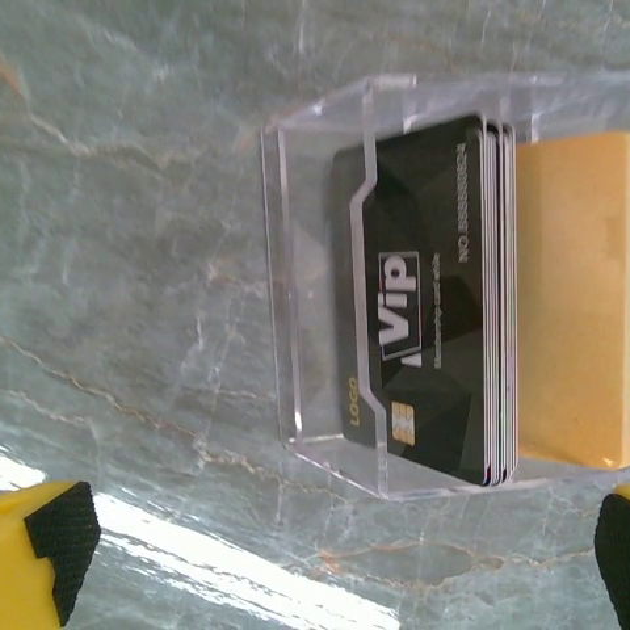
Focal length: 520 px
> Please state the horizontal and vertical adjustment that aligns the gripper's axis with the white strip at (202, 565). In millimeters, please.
46 mm left and 73 mm down
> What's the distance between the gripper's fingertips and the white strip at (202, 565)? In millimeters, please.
97 mm
